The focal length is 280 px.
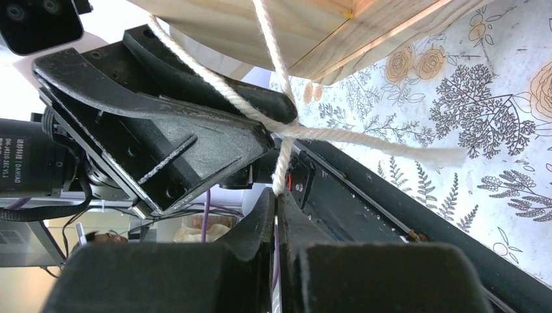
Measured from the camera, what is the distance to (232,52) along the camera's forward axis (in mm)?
198

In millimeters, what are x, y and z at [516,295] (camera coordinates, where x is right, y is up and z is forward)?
(147, -83, 172)

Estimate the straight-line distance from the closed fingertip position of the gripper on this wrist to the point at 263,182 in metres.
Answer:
0.354

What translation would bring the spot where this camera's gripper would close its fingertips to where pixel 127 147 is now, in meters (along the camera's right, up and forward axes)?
(-0.082, 0.025, 0.004)

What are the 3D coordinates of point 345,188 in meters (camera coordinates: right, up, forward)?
(0.084, -0.036, 0.352)

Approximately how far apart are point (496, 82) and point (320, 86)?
27.4cm

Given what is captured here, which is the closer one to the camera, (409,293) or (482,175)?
(409,293)

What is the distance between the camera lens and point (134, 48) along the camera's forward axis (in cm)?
16.6

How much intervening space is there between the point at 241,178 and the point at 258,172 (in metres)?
0.043

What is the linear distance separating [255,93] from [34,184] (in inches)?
6.83

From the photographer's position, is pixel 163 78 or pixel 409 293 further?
pixel 163 78

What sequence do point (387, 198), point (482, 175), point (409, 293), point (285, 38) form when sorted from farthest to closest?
point (387, 198) > point (482, 175) > point (285, 38) > point (409, 293)

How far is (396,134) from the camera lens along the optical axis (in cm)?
27.8

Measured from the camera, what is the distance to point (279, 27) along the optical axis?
0.531 feet

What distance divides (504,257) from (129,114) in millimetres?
233

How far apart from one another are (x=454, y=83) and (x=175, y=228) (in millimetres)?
862

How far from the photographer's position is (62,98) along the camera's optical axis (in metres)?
0.142

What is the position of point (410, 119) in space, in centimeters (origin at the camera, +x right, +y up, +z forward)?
(12.3, 3.8, 26.3)

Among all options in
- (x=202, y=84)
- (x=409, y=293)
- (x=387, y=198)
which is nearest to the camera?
(x=409, y=293)

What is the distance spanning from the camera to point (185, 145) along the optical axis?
0.136 m

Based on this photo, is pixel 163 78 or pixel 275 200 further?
pixel 163 78

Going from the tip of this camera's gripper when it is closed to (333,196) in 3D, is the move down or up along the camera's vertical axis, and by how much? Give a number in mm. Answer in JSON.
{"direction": "down", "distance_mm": 31}

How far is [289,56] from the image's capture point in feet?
0.653

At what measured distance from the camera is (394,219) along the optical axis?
275 millimetres

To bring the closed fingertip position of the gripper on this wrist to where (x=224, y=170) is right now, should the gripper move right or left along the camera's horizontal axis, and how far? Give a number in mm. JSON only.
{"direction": "left", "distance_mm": 25}

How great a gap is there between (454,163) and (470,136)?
0.077ft

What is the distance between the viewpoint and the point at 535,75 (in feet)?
0.561
